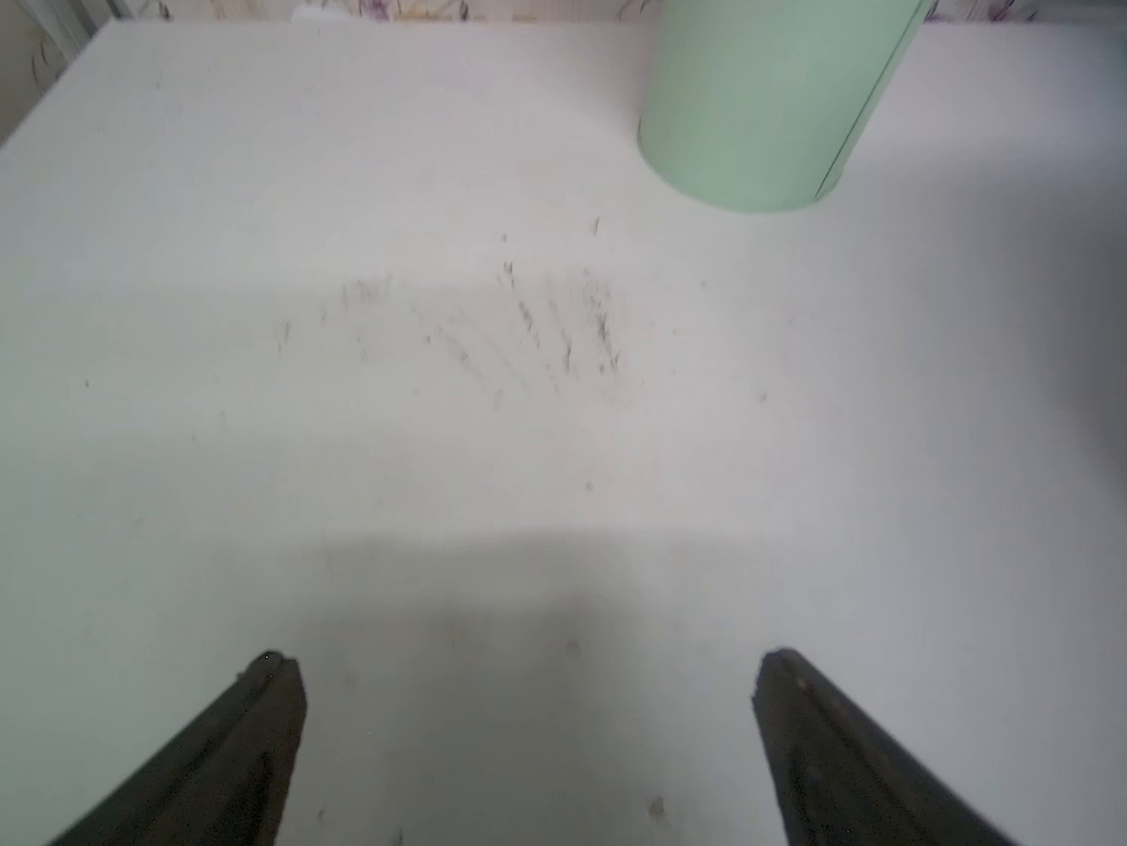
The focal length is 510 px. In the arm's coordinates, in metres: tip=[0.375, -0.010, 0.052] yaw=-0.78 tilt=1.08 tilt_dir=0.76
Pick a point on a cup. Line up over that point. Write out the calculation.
Cup: pixel (759, 83)
Spot straight below the gripper: (526, 702)
Error right in the image ≈ 0.089 m
Error up in the image ≈ 0.191 m
Image right, in the arm's axes = (cos(yaw), sin(yaw)) = (cos(-0.78), sin(-0.78)) = (0.711, -0.703)
Image up, in the arm's axes = (-sin(yaw), cos(yaw)) = (0.703, 0.711)
Move = error right × image right + error up × image up = 0.089 × (0.711, -0.703) + 0.191 × (0.703, 0.711) = (0.198, 0.073) m
Target = tip + move = (0.375, -0.010) + (0.198, 0.073) = (0.573, 0.063) m
Distance to move = √(0.198² + 0.073²) = 0.211 m
Already lined up (within 0.02 m)? 0.211 ≥ 0.02, so no
